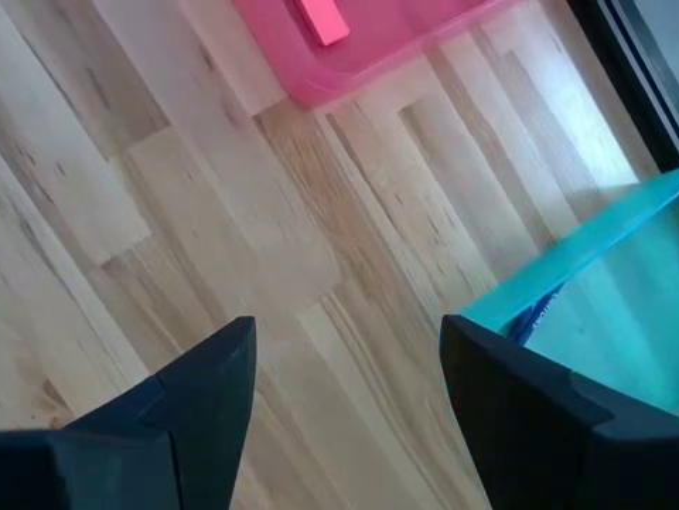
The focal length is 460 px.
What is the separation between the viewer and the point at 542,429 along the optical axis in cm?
7.0

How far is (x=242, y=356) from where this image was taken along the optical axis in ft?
0.28

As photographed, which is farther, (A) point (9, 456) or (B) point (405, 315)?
(B) point (405, 315)

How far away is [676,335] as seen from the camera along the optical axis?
387mm

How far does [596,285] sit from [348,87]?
9.51 inches

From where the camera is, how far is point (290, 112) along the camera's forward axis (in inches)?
11.62

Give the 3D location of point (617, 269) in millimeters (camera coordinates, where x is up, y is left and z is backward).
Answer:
(-12, -218, -372)

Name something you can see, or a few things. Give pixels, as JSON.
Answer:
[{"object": "pink eraser", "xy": [323, 19]}]

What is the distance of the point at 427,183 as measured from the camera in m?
0.32

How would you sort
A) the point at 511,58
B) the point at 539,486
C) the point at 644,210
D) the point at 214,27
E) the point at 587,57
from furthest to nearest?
the point at 587,57 → the point at 511,58 → the point at 644,210 → the point at 214,27 → the point at 539,486

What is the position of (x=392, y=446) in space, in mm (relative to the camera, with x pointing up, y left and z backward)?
(-125, -34, -300)

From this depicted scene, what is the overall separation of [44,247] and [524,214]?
1.045 feet

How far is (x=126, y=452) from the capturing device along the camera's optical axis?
44 millimetres

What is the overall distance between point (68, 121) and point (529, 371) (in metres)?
0.27

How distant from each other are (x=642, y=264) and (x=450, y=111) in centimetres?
20.3

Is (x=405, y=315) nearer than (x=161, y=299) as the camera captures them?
No

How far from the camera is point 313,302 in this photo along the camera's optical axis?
0.952 ft

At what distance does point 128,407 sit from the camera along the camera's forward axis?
62 millimetres
